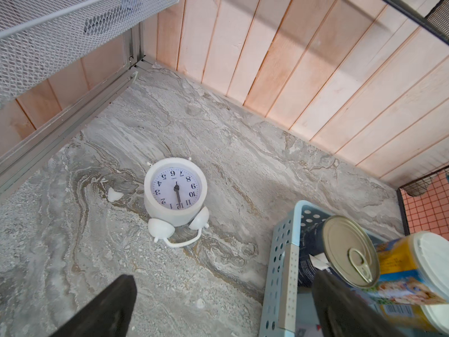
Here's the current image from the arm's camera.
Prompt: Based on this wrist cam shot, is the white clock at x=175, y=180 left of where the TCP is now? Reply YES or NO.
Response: YES

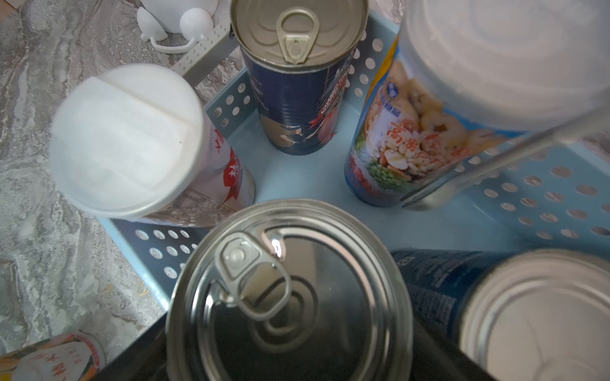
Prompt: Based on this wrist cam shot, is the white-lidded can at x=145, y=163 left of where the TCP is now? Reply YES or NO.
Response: YES

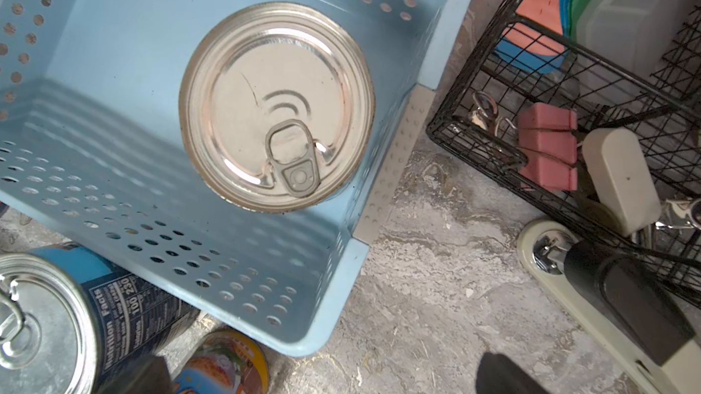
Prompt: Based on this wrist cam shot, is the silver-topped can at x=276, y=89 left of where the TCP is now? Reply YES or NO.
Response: YES

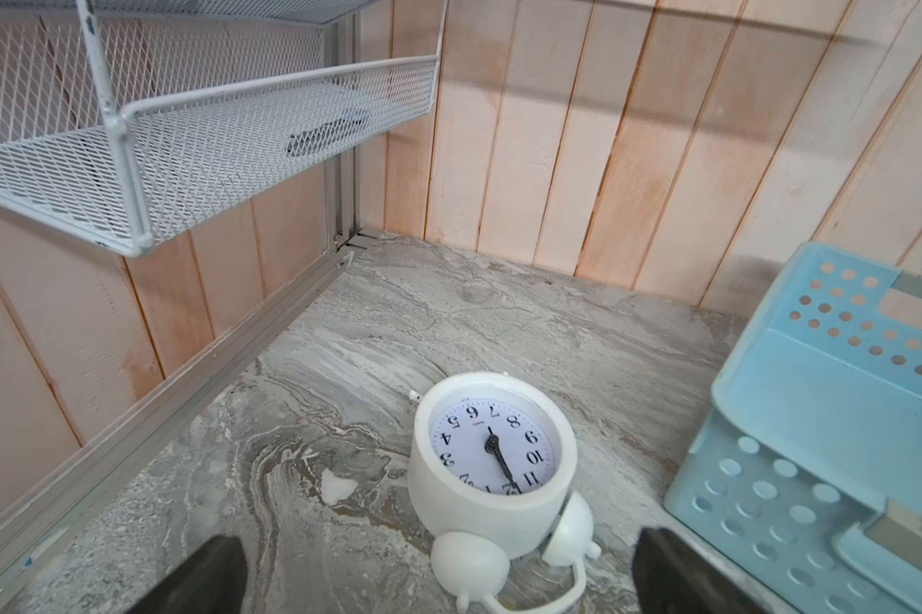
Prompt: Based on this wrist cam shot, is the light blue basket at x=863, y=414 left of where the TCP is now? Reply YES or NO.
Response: NO

